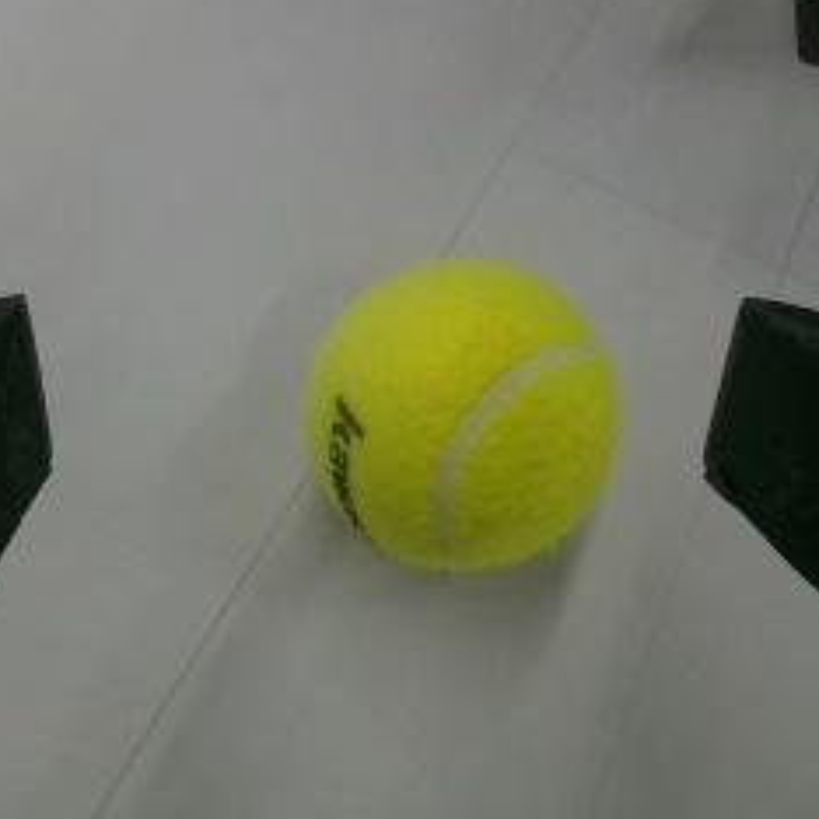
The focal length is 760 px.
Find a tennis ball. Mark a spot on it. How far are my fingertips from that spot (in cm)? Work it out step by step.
Where the fingertips would meet: at (362, 366), depth ≈ 10.8 cm
Tennis ball: at (460, 400), depth ≈ 13.7 cm
Forward = object depth − fingertip depth = 13.7 − 10.8 = 2.9 cm
Right of the fingertips ≈ 1.9 cm
Down from the fingertips ≈ 0.5 cm
Distance = √(forward² + right² + down²) = √(2.9² + 1.9² + 0.5²) = 3.5 cm
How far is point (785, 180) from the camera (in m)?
0.252
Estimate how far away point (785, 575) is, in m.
0.190
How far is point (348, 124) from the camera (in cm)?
24.9
